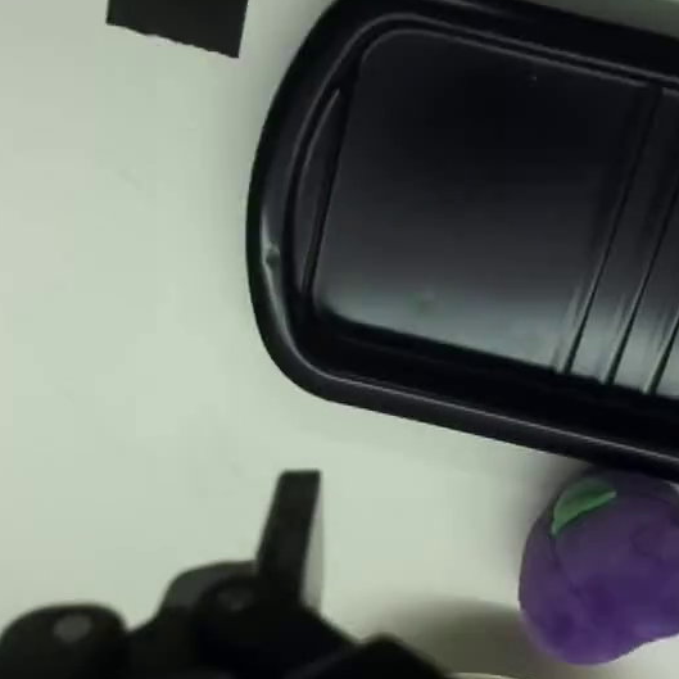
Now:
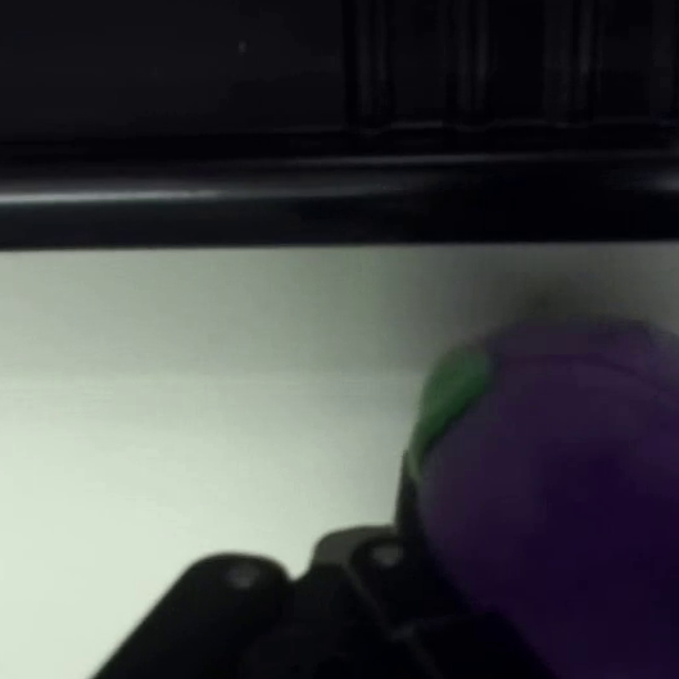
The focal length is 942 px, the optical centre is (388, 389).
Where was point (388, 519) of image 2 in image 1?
[496, 547]
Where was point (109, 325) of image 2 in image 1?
[398, 435]
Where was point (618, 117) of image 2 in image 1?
[650, 413]
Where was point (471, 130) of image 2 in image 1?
[588, 402]
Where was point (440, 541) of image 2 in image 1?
[551, 580]
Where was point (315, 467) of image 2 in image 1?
[470, 517]
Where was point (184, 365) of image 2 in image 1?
[426, 460]
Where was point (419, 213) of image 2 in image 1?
[566, 447]
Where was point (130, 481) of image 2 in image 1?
[381, 503]
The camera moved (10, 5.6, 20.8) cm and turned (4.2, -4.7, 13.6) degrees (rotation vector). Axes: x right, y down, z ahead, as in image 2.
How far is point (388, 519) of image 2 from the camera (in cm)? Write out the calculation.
Match in image 1: (496, 547)
Lens distortion: small
With the camera's turn undone = (496, 547) rotated by (-4.2, 4.7, -13.6) degrees = (620, 581)
Shift in x = 620 - 388 = 232 px
Pixels from centre = 620 - 388 = 232 px
Depth = (focal length * move right - pixels from centre * move ahead) / shift = (942 * 10 - 232 * 20.8) / 232 = (9420 - 4825.6) / 232 = 4594.4 / 232 = 19.8 cm
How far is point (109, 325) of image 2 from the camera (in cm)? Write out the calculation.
Match in image 1: (398, 435)
Lens distortion: small
With the camera's turn undone = (398, 435) rotated by (-4.2, 4.7, -13.6) degrees = (494, 491)
Shift in x = 494 - 109 = 385 px
Pixels from centre = 494 - 388 = 106 px
Depth = (focal length * move right - pixels from centre * move ahead) / shift = (942 * 10 - 106 * 20.8) / 385 = (9420 - 2204.8) / 385 = 7215.2 / 385 = 18.7 cm
